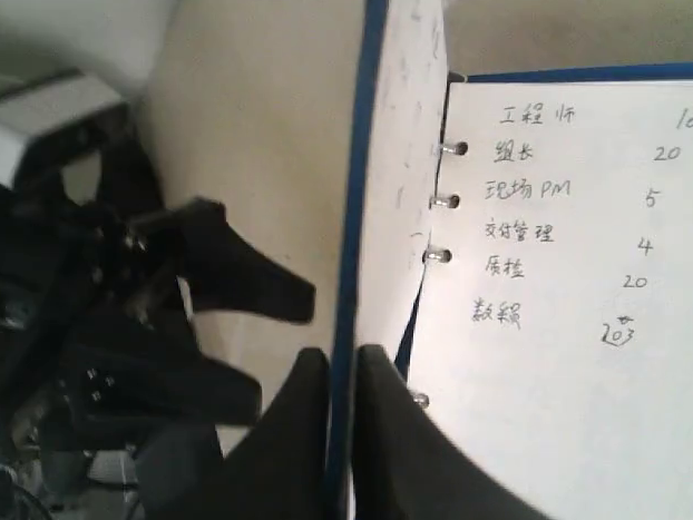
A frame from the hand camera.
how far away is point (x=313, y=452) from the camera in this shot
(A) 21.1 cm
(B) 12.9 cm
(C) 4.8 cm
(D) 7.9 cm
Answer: D
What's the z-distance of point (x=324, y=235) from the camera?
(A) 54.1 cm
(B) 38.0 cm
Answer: B
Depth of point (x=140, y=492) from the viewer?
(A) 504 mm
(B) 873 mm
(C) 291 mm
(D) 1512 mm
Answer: A
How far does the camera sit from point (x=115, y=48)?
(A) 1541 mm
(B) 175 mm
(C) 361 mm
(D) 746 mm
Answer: D
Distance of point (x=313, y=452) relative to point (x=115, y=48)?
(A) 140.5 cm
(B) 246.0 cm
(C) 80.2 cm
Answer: C
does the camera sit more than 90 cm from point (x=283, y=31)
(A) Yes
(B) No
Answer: B
